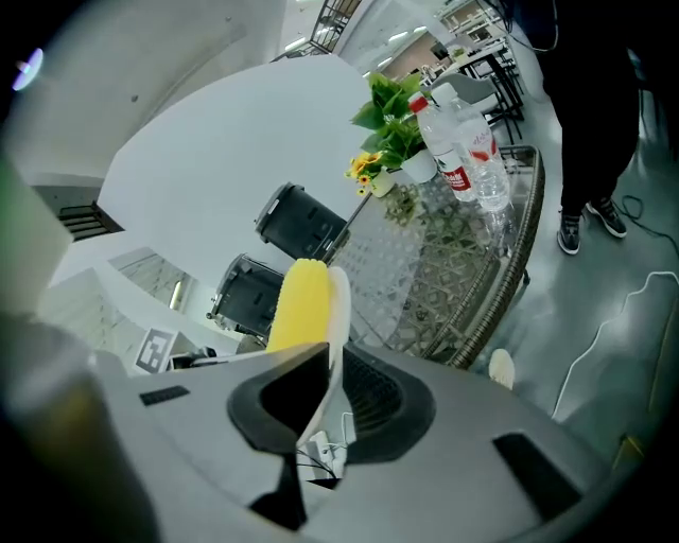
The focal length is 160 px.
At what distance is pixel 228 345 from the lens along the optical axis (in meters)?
1.27

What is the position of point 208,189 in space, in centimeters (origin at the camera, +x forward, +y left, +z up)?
(137.5, 143.3, 84.8)

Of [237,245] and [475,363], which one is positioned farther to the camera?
[237,245]

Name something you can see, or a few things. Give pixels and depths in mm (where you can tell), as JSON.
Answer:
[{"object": "corn cob", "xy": [300, 302]}, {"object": "counter", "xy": [446, 276], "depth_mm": 260}, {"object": "plate", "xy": [340, 309]}]

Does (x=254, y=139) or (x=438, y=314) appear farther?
(x=254, y=139)

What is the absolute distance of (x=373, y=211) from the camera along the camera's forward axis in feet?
1.96

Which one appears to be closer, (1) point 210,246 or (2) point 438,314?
(2) point 438,314

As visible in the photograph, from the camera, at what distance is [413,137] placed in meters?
0.33

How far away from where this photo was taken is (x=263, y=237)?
131.1 centimetres

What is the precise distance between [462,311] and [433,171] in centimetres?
40.8

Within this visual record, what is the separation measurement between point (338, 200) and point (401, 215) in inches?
57.95

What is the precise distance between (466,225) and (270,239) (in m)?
1.36

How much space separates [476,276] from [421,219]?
0.22 meters

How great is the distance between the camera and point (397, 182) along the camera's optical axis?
567 millimetres

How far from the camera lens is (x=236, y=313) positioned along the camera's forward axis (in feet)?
4.19

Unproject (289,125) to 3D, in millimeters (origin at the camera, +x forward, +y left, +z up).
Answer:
(1371, 540, 1533)

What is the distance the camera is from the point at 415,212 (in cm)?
41.1

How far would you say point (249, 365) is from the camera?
66mm
